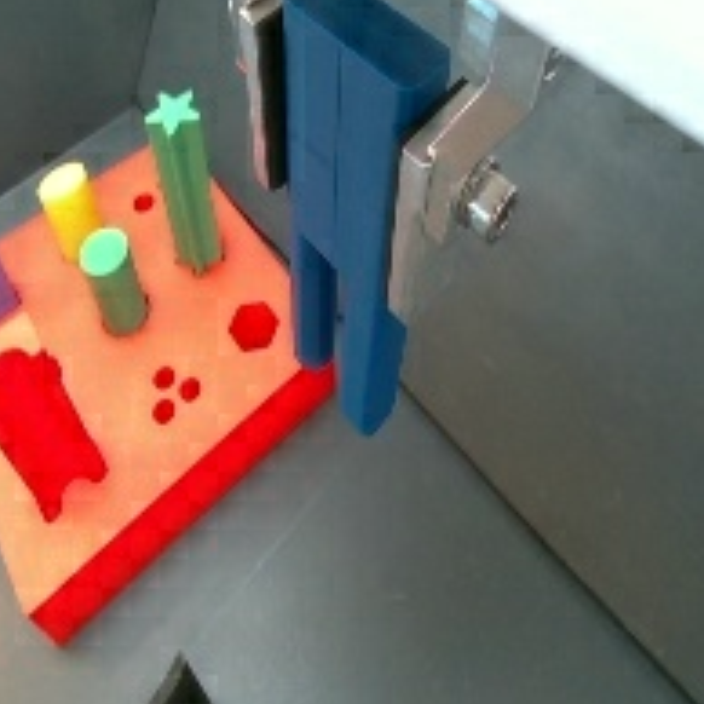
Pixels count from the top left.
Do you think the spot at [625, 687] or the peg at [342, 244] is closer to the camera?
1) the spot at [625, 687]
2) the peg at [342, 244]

2)

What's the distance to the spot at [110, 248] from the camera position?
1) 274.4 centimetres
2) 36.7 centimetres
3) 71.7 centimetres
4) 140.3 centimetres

2)

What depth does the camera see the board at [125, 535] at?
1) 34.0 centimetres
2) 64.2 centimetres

1)

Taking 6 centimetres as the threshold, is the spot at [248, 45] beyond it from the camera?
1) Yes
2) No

1)

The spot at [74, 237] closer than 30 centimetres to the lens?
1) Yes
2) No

2)

